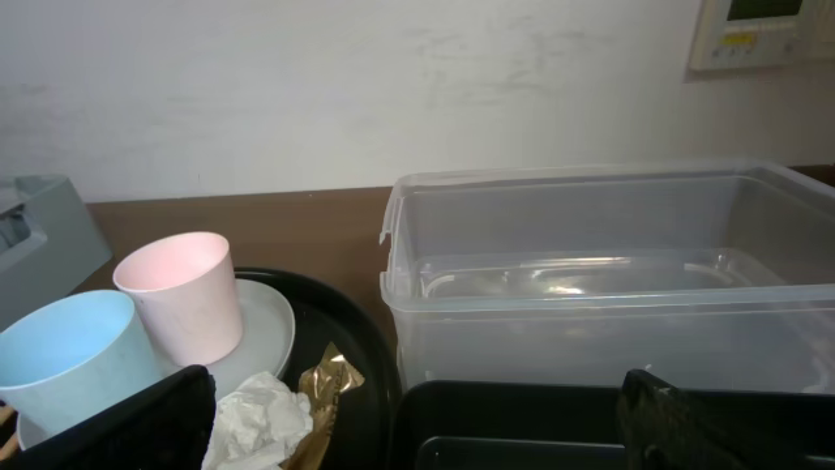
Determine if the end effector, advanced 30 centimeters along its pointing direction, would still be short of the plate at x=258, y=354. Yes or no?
no
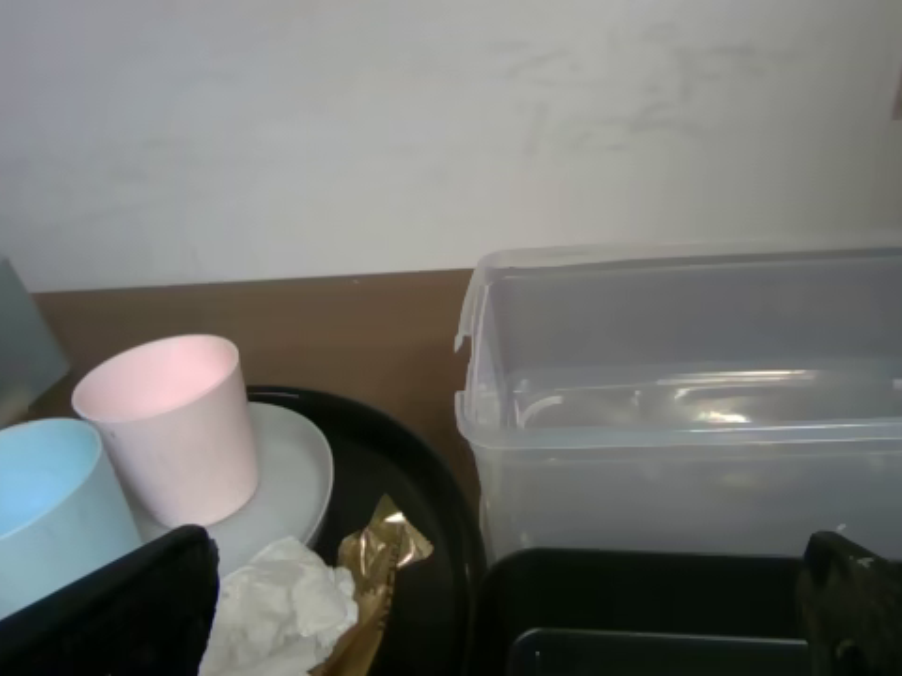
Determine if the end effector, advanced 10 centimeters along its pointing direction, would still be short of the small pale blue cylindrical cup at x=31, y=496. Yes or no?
yes
